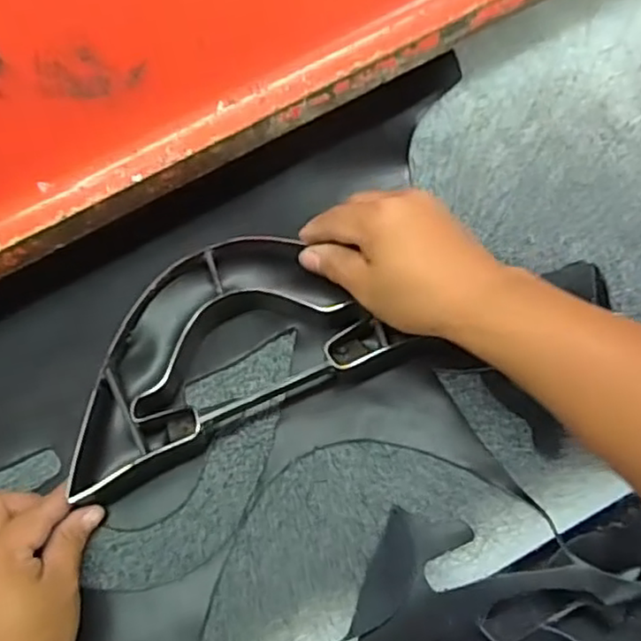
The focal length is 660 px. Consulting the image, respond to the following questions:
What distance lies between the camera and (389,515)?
1.317 ft

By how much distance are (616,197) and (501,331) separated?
0.191m

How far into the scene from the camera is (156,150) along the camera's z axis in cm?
43.4

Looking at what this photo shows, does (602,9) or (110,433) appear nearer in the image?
(110,433)

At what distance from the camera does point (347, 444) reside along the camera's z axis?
16.86 inches

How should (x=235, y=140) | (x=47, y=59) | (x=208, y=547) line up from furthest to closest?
(x=235, y=140), (x=208, y=547), (x=47, y=59)

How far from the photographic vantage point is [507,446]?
0.416 m

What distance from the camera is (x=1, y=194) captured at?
416 mm

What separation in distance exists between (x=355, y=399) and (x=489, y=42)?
0.988 feet

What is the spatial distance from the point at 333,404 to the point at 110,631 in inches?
7.86

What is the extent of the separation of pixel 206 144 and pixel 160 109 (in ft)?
0.111

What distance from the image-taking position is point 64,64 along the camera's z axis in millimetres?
368

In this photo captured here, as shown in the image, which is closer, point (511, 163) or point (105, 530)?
point (105, 530)

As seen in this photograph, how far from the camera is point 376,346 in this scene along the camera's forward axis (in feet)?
1.414

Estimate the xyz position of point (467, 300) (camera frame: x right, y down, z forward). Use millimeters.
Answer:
(80, -10, 362)

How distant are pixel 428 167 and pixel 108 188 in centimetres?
22.6

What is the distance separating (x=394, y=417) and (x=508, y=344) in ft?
0.349

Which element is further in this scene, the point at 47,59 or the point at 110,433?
the point at 110,433

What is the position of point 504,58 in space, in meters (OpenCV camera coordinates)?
(0.141, -0.196, 0.531)

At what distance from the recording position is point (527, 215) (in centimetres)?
47.8

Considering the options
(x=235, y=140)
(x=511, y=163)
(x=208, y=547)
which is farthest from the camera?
(x=511, y=163)

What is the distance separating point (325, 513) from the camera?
41.0 cm

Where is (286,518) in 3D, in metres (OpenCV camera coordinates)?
(-0.021, 0.127, 0.410)
